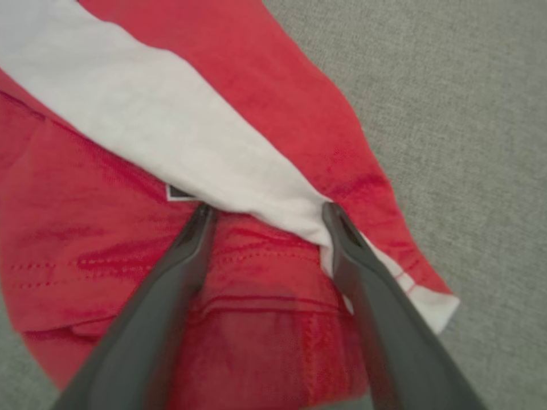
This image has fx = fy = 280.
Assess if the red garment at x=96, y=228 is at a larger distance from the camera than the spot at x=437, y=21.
No.
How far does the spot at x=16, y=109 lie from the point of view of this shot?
8.9 cm.
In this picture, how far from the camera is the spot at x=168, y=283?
7.0 cm.
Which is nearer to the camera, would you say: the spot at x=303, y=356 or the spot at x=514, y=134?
The spot at x=303, y=356.
